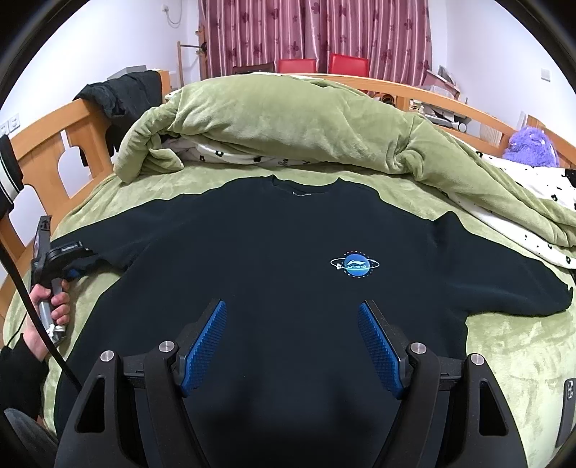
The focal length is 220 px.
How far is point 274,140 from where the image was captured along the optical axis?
48.5 centimetres

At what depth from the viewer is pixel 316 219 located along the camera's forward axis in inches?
15.24

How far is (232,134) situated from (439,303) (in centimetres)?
55.8

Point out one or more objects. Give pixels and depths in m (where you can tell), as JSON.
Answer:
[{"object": "round blue logo", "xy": [355, 265], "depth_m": 0.311}, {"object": "purple plush toy", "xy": [531, 144]}, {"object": "green quilt", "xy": [288, 122], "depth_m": 0.468}, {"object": "bed", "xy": [504, 345]}, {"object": "phone", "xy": [567, 410]}, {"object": "black shirt", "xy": [274, 252], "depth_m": 0.329}]

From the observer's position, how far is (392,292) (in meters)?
0.273

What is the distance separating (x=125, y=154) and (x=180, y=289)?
1.777ft

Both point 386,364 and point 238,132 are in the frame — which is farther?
point 238,132

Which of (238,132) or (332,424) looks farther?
(238,132)

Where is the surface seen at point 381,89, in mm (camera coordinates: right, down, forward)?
(360, -634, 681)

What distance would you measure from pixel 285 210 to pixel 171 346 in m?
0.354

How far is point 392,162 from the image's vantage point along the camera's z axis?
0.508 m

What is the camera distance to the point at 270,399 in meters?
0.181

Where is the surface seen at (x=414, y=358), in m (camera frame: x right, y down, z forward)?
(0.043, 0.040, 0.063)

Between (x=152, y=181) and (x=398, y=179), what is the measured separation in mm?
723

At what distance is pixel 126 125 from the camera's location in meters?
0.525

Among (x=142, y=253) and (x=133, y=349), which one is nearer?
(x=133, y=349)

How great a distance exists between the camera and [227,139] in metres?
0.509

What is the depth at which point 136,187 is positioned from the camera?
0.557m
